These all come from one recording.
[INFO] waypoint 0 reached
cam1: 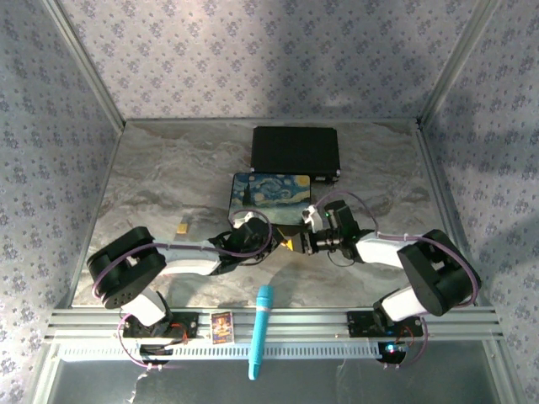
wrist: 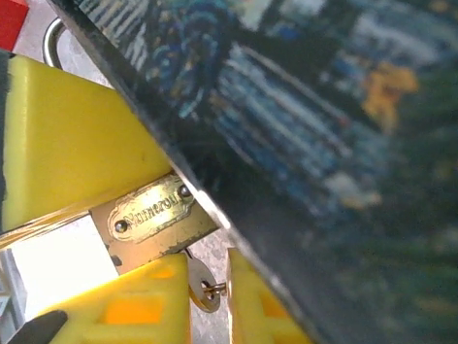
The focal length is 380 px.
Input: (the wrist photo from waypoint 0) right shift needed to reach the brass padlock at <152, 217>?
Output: No.
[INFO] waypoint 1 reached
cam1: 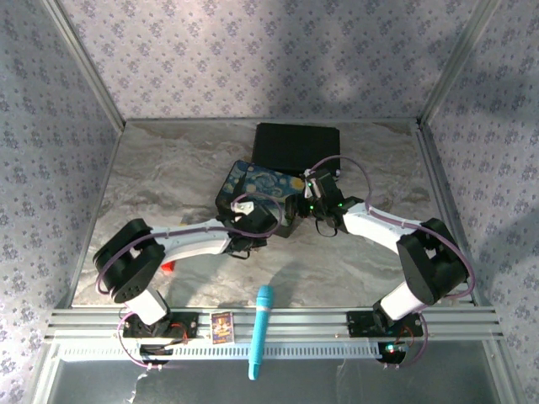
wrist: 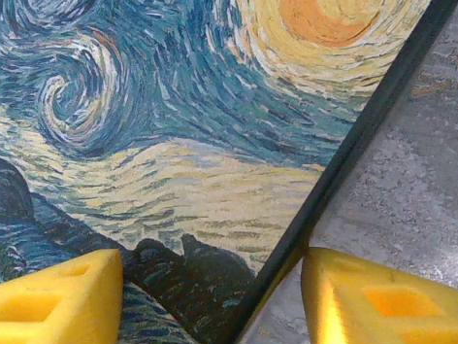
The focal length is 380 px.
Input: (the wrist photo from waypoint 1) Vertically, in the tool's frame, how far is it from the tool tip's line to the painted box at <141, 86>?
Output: 0.038 m up.
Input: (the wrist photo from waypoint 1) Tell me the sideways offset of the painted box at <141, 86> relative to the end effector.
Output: 0.019 m to the left.
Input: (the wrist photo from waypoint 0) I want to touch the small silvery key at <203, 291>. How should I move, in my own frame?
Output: 0.003 m to the left, 0.006 m down, 0.001 m back.
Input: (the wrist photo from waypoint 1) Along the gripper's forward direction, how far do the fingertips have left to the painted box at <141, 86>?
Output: 0.027 m.
